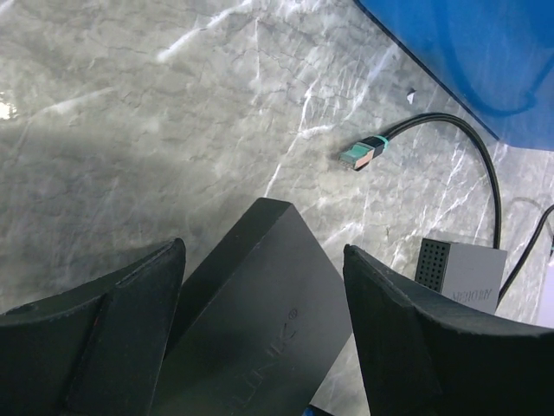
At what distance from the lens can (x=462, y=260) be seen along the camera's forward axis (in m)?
0.303

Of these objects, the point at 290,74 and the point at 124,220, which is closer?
the point at 124,220

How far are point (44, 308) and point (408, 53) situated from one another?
26.8cm

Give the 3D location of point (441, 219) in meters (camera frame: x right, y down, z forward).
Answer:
(0.159, 0.009, 0.323)

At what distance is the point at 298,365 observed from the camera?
6.98 inches

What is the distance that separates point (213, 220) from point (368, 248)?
13.3 cm

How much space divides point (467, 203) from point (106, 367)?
37.1 centimetres

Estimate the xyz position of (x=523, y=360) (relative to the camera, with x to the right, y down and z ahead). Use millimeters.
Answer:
(33, 20, 45)

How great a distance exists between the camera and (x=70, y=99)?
0.391 feet

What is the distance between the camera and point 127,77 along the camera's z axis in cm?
13.0

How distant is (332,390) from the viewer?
9.65 inches

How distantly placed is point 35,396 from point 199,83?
126mm

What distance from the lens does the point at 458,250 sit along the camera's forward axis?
294 millimetres

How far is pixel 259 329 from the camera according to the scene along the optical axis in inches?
6.15

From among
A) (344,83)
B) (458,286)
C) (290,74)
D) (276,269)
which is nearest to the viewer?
(276,269)

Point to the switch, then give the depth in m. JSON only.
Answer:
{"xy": [260, 321], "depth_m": 0.156}

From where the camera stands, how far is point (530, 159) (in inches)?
19.06

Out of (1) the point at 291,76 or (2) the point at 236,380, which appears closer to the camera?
(2) the point at 236,380
